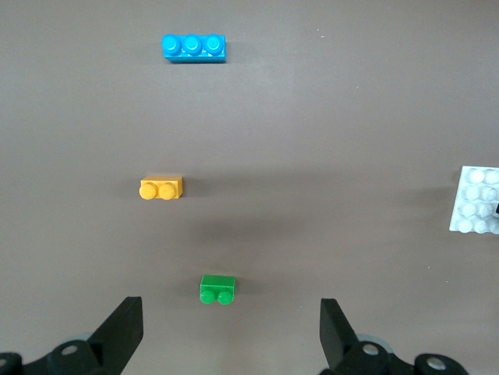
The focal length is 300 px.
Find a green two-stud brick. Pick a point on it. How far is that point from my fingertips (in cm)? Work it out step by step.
Where the fingertips would meet: pixel (232, 305), depth ~ 16.4 cm
Green two-stud brick: pixel (217, 289), depth ~ 55.7 cm
Ahead = object depth - fingertip depth = 55.7 - 16.4 = 39.3 cm
Right of the fingertips ~ -5.2 cm
Down from the fingertips ~ 11.9 cm
Total distance = sqrt(ahead**2 + right**2 + down**2) = sqrt(39.3**2 + (-5.2)**2 + 11.9**2) = 41.4 cm
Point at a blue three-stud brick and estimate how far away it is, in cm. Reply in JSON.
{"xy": [193, 47], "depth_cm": 45.1}
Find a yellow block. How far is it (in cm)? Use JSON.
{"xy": [161, 188], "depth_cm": 49.5}
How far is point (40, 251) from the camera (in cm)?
56.7
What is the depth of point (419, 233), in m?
0.58
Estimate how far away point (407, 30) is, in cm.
49.8
